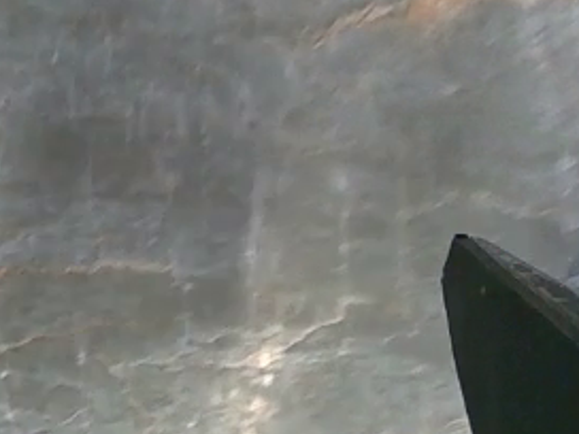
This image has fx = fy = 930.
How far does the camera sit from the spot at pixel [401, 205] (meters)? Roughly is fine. 0.22 meters
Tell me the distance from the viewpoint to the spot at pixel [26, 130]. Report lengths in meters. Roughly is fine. 0.19 meters
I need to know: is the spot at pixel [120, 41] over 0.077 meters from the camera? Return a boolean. true
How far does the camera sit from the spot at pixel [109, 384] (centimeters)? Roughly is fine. 20 centimeters
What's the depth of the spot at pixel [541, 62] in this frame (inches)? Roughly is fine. 9 inches
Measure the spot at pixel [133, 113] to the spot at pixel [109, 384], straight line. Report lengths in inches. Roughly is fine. 2 inches
